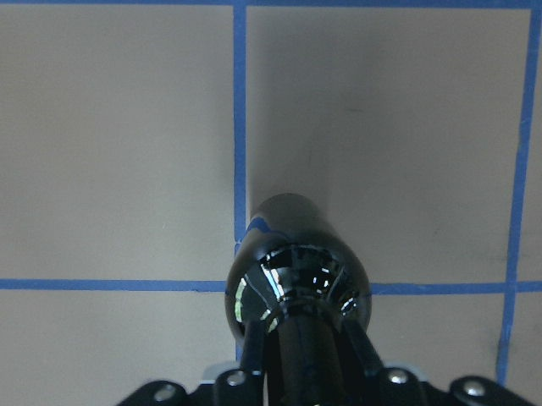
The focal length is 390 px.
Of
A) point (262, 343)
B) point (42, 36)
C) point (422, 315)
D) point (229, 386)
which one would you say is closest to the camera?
point (229, 386)

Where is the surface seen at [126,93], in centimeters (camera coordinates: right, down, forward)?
(-12.1, -8.9, 31.9)

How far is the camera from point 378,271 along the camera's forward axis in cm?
34.6

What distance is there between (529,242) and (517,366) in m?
0.120

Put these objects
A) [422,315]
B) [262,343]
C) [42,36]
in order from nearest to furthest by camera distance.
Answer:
[262,343]
[42,36]
[422,315]

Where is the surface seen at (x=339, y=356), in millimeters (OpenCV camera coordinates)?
(25, 59, 150)

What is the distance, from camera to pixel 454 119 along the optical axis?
32.6cm

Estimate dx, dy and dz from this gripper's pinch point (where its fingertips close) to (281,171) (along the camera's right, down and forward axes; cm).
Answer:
(-0.6, -8.5, 17.1)

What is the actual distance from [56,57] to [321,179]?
0.237 m

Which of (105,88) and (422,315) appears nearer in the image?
(105,88)

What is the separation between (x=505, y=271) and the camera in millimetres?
348

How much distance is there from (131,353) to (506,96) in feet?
1.293

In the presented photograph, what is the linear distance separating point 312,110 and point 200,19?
0.376 feet

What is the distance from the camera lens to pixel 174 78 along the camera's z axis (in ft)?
1.043

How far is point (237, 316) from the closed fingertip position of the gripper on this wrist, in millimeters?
37

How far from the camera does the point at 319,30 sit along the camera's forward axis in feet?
1.029

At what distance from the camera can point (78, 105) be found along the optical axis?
12.60 inches

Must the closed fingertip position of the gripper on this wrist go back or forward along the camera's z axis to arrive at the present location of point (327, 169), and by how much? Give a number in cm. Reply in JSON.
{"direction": "forward", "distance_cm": 17.1}

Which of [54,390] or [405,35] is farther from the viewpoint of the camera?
[54,390]

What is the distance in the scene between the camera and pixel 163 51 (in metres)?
0.314

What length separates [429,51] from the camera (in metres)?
0.317

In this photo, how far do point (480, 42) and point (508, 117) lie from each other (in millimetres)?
66

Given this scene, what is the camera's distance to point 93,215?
335 mm

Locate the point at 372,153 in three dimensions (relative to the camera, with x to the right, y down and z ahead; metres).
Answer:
(0.082, -0.041, 0.330)

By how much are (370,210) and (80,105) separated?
257mm

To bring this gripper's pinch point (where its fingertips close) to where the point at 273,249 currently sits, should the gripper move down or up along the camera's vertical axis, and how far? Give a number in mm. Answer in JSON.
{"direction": "up", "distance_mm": 36}

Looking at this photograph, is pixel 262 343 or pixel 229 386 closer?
pixel 229 386
